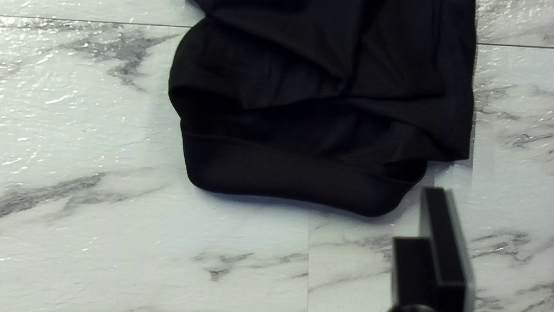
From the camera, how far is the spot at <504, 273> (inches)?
21.4 in
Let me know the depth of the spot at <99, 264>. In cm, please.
52.4 cm
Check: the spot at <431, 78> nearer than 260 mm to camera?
no
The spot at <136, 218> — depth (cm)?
52.5 cm
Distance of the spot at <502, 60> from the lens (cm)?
54.3 cm
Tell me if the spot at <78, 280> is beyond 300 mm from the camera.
yes
